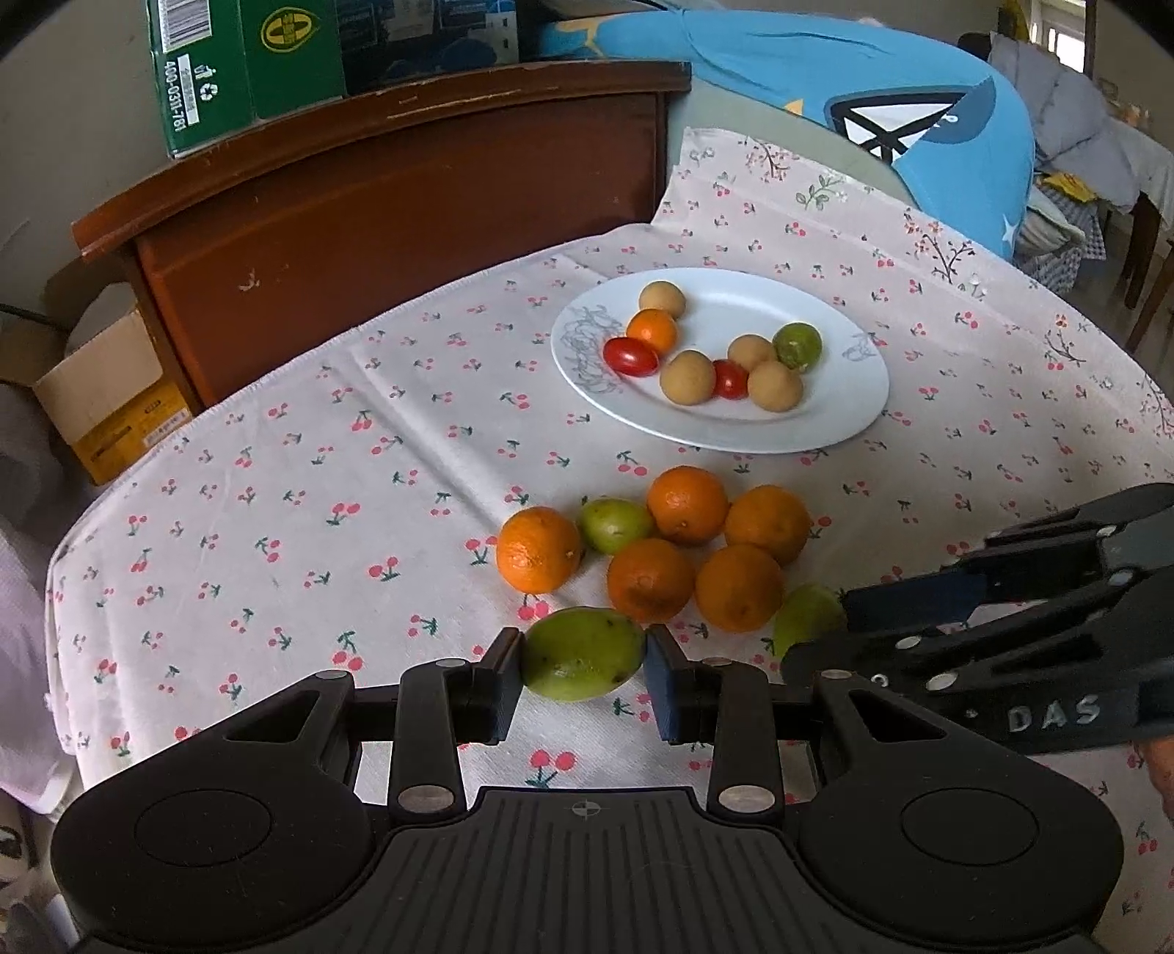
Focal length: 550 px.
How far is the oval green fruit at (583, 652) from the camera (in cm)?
15.2
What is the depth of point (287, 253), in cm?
29.1
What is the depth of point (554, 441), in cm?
27.5
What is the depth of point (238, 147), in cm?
21.4
